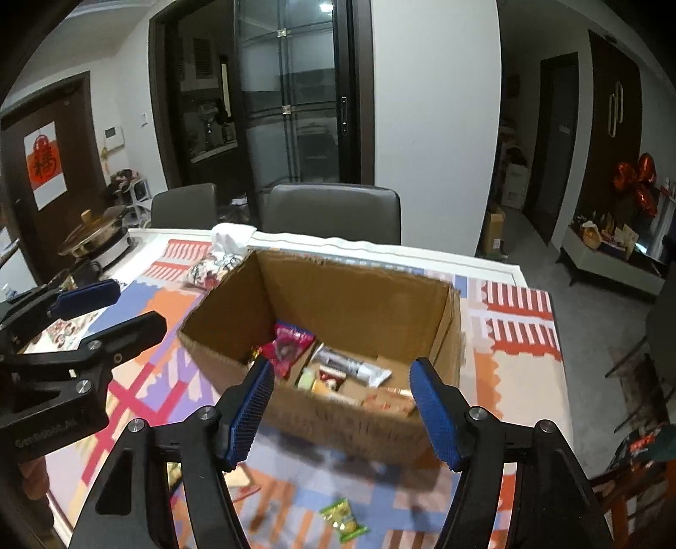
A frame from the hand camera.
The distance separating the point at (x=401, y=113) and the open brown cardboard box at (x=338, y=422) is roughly 1.249 m.
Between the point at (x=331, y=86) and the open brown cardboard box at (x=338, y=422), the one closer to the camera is the open brown cardboard box at (x=338, y=422).
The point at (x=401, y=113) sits 0.979 m from the camera.
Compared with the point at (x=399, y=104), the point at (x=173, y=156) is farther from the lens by 0.518 m.
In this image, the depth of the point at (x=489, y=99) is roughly 0.798 m.
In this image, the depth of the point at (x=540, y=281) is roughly 1.605 m.
